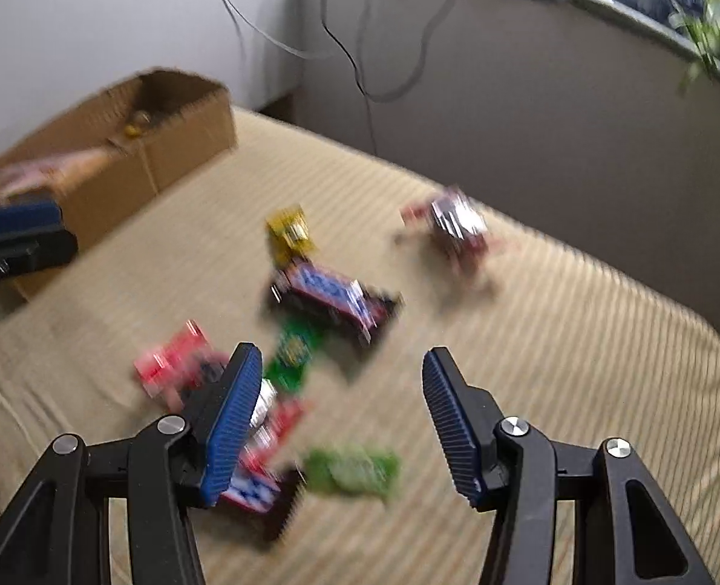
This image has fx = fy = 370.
The yellow pack at (289, 235) is how far from the camera in centimetres? Answer in a sentence.
Answer: Along the camera's viewing axis, the yellow pack at (289, 235) is 25.8 centimetres out.
The green wrapper at (297, 356) — depth in centimetres? Answer in a sentence.
Answer: The green wrapper at (297, 356) has a depth from the camera of 21.3 centimetres.
I need to know: is the red-and-silver pack at (454, 225) nearer the camera than the red-white-blue pack at (255, 489) is? Yes or no?
Answer: No
Length of the straight line joining point (161, 379) and the green pack at (351, 473) in centimetres? Answer in a sentence.
Answer: Measured point to point, point (161, 379) and the green pack at (351, 473) are 11.5 centimetres apart.
What distance is point (486, 412) from the camera at in centimetres? Answer in a sentence.
Answer: From where the picture was taken, point (486, 412) is about 8.5 centimetres away.
Give me the depth of the green pack at (351, 473). I need it in centimetres. Answer in a sentence.
Answer: The depth of the green pack at (351, 473) is 17.7 centimetres.
Quick check: how far is the bed at (548, 374) from the red-and-silver pack at (454, 225) in centimetres? Answer in a sentence.
Answer: A straight line from the bed at (548, 374) to the red-and-silver pack at (454, 225) would be 11.6 centimetres long.
Please tell me the depth of the bed at (548, 374) as seen from the camera. I need it in centimetres. Answer in a sentence.
Answer: In this image, the depth of the bed at (548, 374) is roughly 21.4 centimetres.
